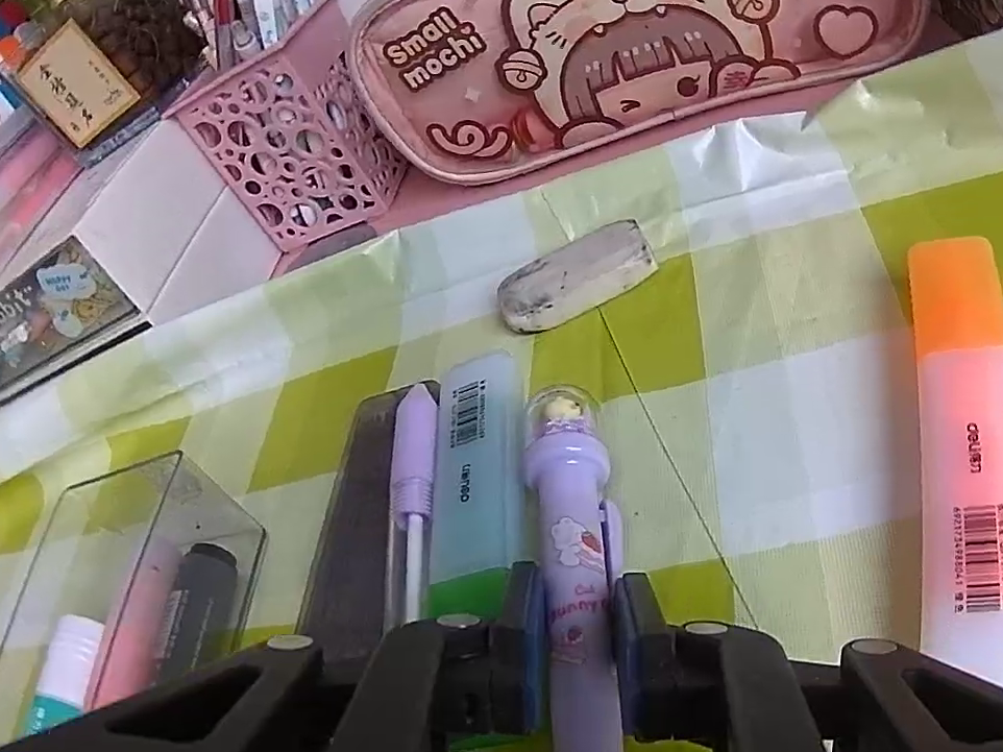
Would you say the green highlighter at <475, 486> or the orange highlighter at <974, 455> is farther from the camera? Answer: green highlighter
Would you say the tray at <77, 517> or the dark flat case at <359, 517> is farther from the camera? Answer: tray
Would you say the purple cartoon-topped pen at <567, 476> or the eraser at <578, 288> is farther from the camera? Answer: eraser
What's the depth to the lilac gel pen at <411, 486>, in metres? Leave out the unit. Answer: 0.201
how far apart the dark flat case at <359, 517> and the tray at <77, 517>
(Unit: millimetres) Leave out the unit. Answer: 185
